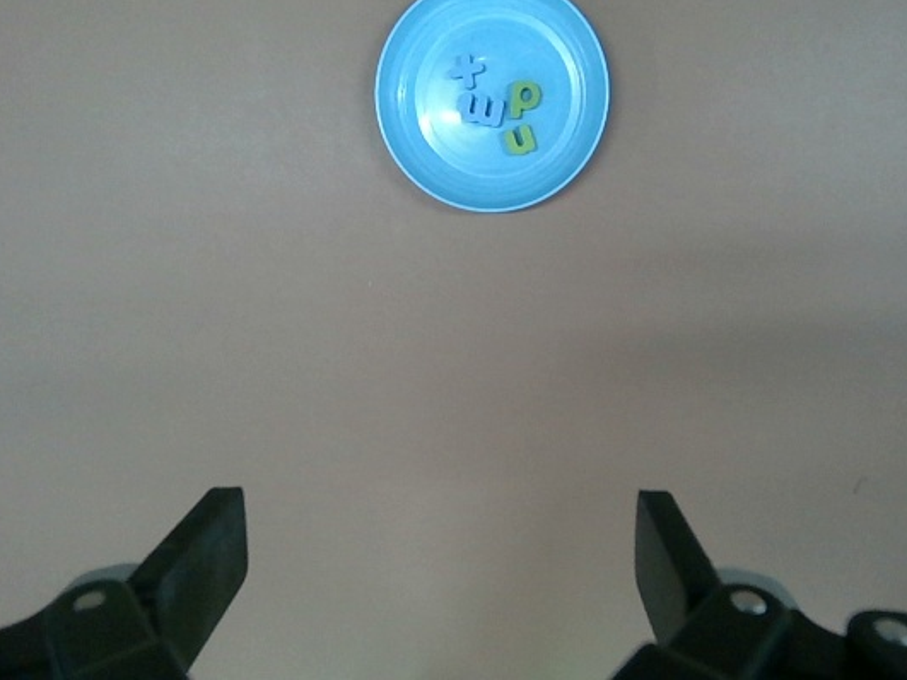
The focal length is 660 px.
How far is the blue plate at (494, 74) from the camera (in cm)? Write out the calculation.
True span ~ 19.8 cm
Opposite edges: (376, 92), (608, 92)
Span in the image = 608 - 376 = 232 px
Distance = focal length * true span / span in the image = 660 * 19.8 / 232 = 56.3 cm
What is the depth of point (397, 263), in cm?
61.1
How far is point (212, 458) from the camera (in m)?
0.646
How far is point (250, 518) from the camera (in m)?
0.653
